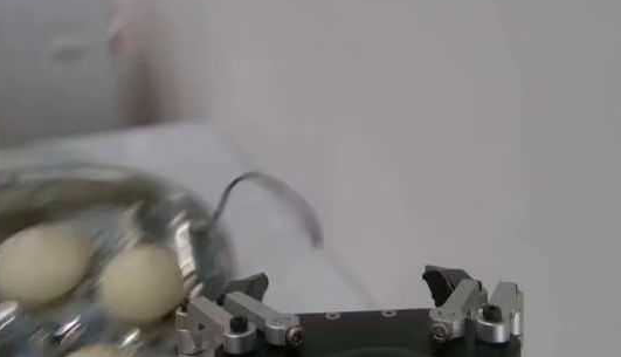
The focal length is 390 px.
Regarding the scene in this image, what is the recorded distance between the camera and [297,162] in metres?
0.66

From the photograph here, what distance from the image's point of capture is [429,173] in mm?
435

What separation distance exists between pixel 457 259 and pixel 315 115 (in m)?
0.29

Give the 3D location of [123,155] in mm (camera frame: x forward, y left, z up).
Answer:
(784, 373, 46)

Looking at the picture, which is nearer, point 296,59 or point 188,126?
point 296,59

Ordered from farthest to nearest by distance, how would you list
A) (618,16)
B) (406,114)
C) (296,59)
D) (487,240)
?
1. (296,59)
2. (406,114)
3. (487,240)
4. (618,16)

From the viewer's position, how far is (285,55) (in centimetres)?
62.2

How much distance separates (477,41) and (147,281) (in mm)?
379

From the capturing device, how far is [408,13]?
1.348ft

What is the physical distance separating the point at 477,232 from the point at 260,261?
1.186 ft

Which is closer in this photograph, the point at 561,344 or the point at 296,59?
the point at 561,344

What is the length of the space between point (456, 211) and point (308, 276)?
0.30 meters

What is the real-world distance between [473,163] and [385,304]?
27.2 cm

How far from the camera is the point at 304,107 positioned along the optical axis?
0.61m

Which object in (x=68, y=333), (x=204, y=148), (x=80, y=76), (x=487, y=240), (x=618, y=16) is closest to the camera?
(x=618, y=16)

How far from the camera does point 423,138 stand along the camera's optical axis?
1.411 ft

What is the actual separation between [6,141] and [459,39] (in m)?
1.11

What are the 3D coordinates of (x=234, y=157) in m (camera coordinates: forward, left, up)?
(0.854, 0.165, 0.046)

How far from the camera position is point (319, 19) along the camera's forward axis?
535mm

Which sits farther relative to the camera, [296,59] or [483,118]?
[296,59]

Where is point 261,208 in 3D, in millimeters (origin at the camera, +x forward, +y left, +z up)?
(744, 93, -58)

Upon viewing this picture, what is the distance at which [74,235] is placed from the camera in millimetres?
416

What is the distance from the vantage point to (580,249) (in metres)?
0.32
